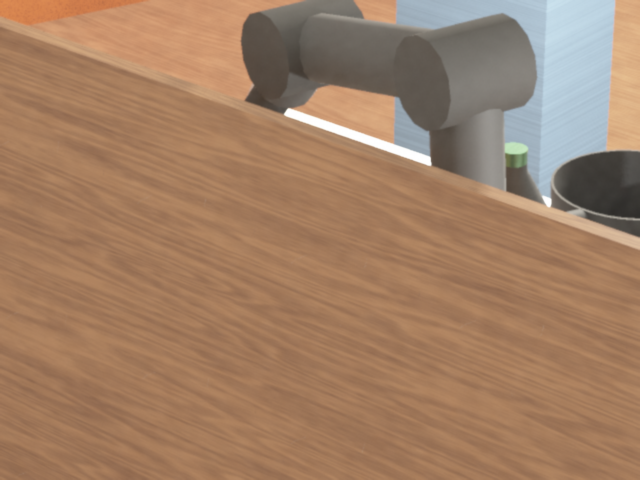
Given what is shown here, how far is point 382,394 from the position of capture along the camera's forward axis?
2.619 m

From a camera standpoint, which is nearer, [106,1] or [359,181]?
[359,181]

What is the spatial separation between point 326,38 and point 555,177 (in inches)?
24.63

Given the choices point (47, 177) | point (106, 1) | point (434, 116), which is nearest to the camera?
point (434, 116)

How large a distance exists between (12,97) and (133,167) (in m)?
0.181

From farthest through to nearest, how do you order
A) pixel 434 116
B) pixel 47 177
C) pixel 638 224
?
pixel 638 224
pixel 47 177
pixel 434 116

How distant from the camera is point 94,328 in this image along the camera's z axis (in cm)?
287.9

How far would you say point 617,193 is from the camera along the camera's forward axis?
130.60 inches

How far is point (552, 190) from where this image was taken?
3196mm

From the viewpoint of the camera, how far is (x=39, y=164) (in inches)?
111.89

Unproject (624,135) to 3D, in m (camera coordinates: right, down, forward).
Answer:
(0.641, -0.220, 5.510)

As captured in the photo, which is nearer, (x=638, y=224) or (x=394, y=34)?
(x=394, y=34)

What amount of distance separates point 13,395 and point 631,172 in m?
0.842

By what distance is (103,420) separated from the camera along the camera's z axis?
292.6 cm

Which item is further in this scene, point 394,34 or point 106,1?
point 106,1

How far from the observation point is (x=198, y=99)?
264.3 cm

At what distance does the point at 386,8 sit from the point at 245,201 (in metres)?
3.541

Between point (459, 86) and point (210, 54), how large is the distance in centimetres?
344.1

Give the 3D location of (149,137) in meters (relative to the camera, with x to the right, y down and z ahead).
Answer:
(-0.176, -0.106, 2.711)

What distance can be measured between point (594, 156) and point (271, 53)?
673 mm

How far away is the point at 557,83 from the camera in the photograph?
4110 mm

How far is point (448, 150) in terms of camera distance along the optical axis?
2542 millimetres

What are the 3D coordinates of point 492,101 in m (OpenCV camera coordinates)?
(0.166, -0.133, 2.518)
